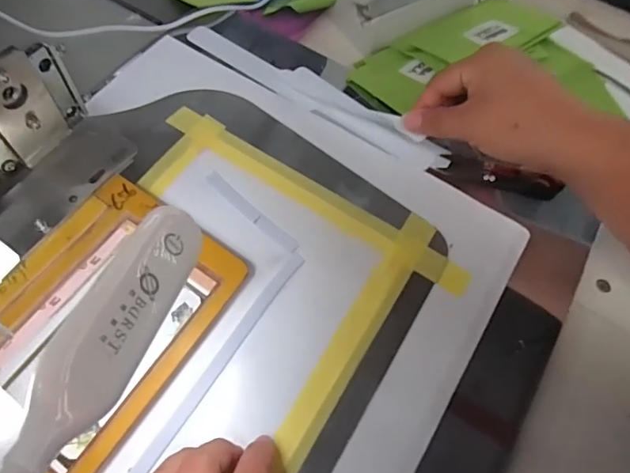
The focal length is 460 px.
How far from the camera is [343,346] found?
0.340 m

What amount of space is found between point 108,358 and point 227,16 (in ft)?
1.444

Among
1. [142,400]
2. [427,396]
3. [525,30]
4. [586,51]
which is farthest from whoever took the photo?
[586,51]

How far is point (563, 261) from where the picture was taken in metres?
0.455

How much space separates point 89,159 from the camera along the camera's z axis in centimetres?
37.4

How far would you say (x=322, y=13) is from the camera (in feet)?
1.680

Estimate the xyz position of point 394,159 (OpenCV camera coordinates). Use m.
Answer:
(0.072, -0.071, 0.420)

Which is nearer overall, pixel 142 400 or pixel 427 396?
pixel 142 400

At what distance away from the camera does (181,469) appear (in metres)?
0.259

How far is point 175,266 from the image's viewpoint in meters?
0.183

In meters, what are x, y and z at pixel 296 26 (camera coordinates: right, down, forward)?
(-0.021, -0.238, 0.504)

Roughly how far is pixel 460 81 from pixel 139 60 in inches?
12.05

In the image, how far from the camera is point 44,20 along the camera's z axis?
0.406m

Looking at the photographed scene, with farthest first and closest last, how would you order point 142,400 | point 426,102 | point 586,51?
point 586,51, point 426,102, point 142,400

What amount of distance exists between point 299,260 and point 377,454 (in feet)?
0.476

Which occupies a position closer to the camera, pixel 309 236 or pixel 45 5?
pixel 309 236

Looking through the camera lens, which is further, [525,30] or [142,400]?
[525,30]

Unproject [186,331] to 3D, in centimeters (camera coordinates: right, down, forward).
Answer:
(-9.0, 6.6, 32.1)

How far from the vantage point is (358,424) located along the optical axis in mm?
325

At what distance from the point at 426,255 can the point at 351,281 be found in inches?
2.61

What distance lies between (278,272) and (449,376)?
0.475 ft

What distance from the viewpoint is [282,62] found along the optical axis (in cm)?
45.8

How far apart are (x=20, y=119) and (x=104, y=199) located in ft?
0.265
